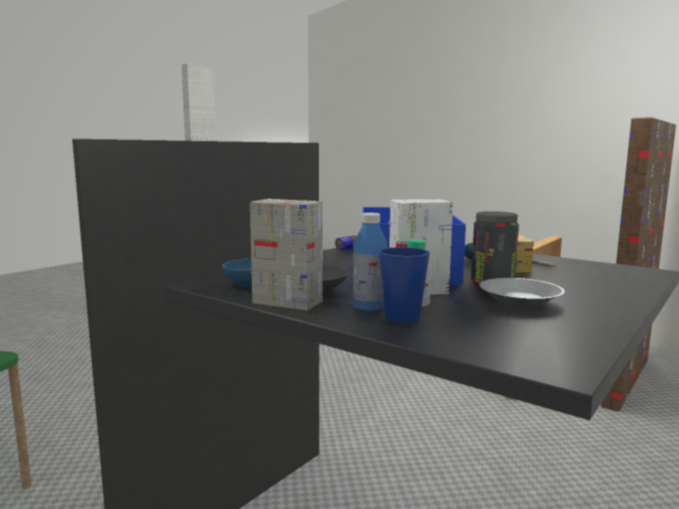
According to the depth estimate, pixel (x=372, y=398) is 96.0 in from the camera.
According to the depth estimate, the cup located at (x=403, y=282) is 32.2 in from the camera.
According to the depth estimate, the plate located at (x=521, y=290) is 39.5 in from the camera.
